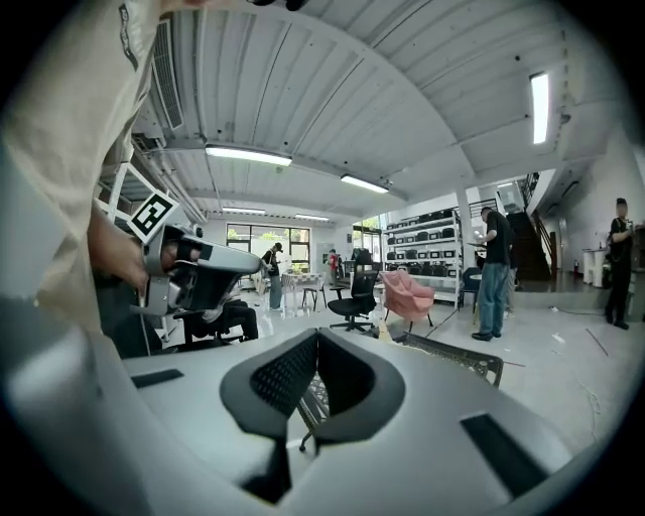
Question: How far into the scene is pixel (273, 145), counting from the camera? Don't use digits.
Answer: Two hundred twelve centimetres.

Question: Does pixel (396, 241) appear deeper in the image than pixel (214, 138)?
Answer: Yes.

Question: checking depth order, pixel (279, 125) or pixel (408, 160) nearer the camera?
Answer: Pixel (279, 125).

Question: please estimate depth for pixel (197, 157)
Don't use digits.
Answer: Two hundred three centimetres.

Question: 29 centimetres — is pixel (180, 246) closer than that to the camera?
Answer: Yes.

